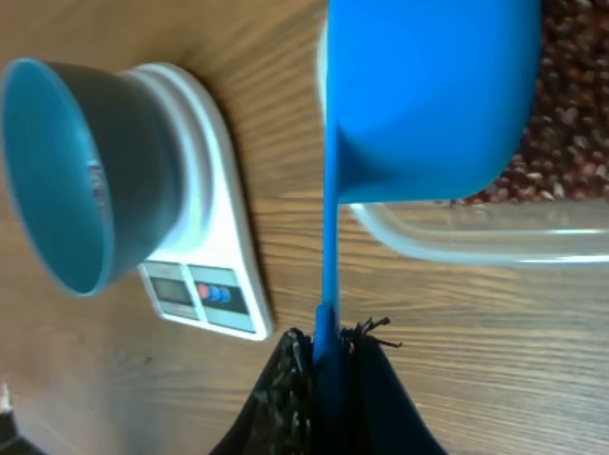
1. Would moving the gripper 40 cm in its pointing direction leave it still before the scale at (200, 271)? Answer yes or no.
no
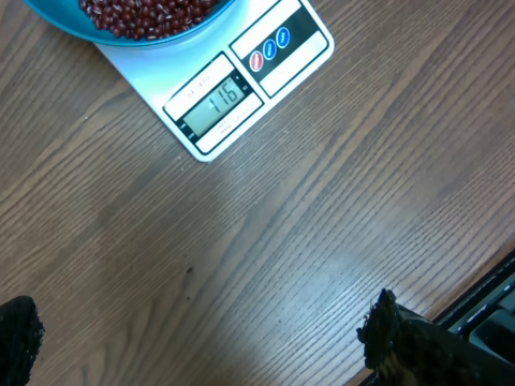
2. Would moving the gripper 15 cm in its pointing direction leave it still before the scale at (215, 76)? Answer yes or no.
yes
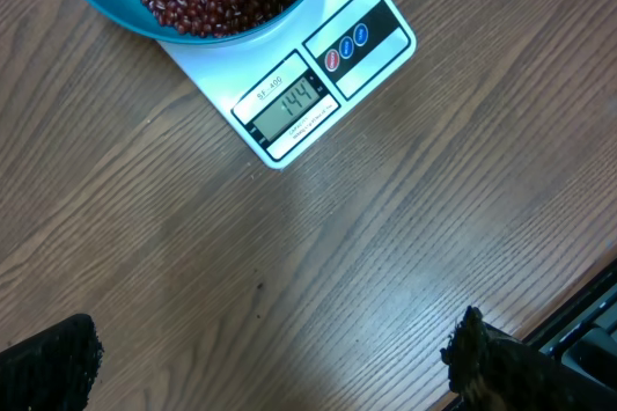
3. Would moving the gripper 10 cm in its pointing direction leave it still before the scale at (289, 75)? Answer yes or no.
yes
